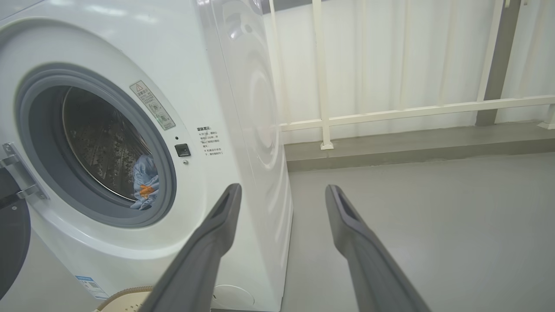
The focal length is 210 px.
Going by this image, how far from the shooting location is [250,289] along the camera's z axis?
19.62 inches

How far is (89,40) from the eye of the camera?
0.970 ft

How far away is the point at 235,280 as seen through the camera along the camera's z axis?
19.18 inches

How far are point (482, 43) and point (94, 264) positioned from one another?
1773 mm

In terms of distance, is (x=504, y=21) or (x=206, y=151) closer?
(x=206, y=151)

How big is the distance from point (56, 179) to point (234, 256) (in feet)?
1.42

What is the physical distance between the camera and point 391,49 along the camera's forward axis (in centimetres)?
107.4

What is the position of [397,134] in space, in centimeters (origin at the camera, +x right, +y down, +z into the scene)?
(74.2, -23.2, 127.9)

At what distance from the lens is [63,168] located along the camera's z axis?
0.48 meters

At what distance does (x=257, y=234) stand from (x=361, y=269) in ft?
1.18

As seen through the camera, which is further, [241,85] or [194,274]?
[241,85]

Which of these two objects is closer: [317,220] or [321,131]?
[317,220]

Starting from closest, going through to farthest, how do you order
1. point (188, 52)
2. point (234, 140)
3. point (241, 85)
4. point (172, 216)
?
1. point (188, 52)
2. point (234, 140)
3. point (241, 85)
4. point (172, 216)

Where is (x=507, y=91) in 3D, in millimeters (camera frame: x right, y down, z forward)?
(1208, -422, 1037)

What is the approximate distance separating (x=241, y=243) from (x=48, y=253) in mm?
1126

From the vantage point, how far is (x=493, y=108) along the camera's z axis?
1.05m

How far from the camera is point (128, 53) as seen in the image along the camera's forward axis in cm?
28.4

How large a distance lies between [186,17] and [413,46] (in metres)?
1.21

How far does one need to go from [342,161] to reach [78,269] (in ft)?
3.76

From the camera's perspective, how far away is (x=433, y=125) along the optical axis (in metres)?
1.24

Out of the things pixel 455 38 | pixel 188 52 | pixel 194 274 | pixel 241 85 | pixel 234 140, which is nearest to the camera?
pixel 194 274

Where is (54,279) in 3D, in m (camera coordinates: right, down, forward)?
(-0.865, 0.421, 0.796)

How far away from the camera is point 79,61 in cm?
31.7
